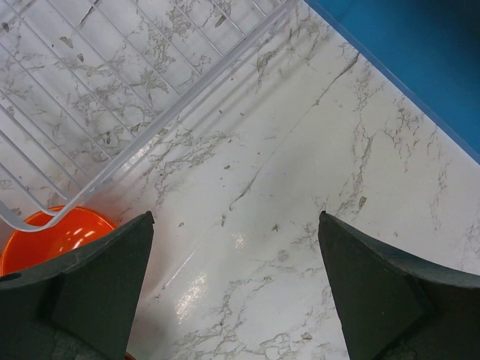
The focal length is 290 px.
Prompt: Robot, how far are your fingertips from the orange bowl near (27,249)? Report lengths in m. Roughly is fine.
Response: About 0.22 metres from the orange bowl near (27,249).

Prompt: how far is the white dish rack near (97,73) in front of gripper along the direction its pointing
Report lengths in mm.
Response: 203 millimetres forward.

